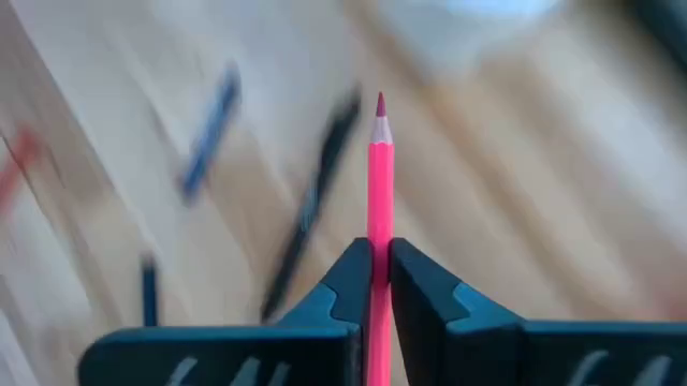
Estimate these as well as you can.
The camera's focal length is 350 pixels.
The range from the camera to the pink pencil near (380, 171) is 100mm.
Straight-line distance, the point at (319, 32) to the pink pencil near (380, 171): 162mm.
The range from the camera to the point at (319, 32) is 226mm.
